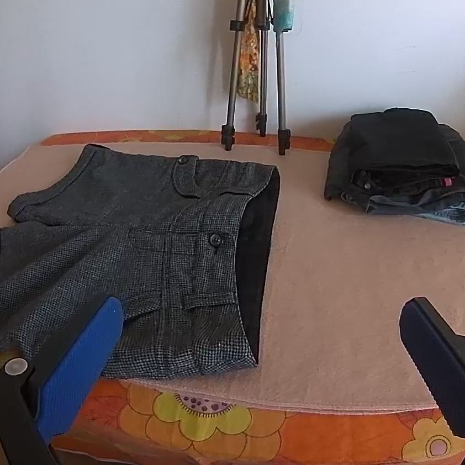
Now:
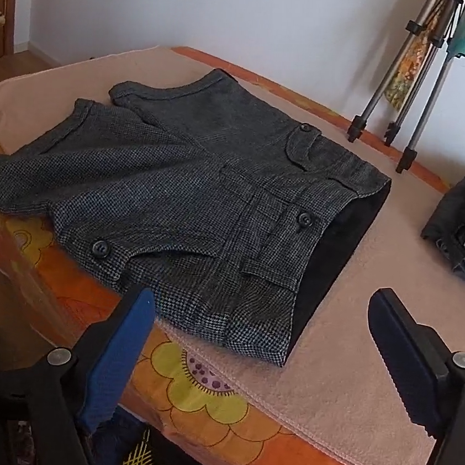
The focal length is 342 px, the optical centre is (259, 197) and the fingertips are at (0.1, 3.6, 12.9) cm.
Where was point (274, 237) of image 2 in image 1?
[197, 267]
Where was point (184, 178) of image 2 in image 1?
[102, 258]
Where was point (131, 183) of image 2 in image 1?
[64, 284]
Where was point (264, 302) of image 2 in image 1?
[214, 323]
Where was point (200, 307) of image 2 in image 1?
[166, 354]
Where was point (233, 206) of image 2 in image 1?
[153, 260]
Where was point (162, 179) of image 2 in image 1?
[85, 268]
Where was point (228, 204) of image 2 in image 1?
[148, 260]
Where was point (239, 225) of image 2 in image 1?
[165, 272]
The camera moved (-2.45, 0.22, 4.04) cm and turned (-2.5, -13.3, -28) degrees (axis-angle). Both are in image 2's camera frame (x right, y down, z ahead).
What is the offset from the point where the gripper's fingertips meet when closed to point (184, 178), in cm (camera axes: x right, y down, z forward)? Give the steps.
In image 1: (102, 258)
Lens distortion: too large to triangulate
Depth by eye ≈ 37.0 cm
Right of the camera ≈ -8.3 cm
Down from the camera ≈ -2.1 cm
From the fingertips = (right, down, depth) − fingertips = (-8.3, -2.1, 37.0) − (0.1, 3.6, 12.9) = (-8.4, -5.7, 24.1) cm
Between the fingers? no
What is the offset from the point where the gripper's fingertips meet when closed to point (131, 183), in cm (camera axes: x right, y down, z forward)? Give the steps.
In image 1: (64, 284)
Lens distortion: too large to triangulate
Depth by eye ≈ 32.9 cm
Right of the camera ≈ -13.0 cm
Down from the camera ≈ -1.4 cm
From the fingertips = (right, down, depth) − fingertips = (-13.0, -1.4, 32.9) − (0.1, 3.6, 12.9) = (-13.1, -5.0, 20.0) cm
Between the fingers? no
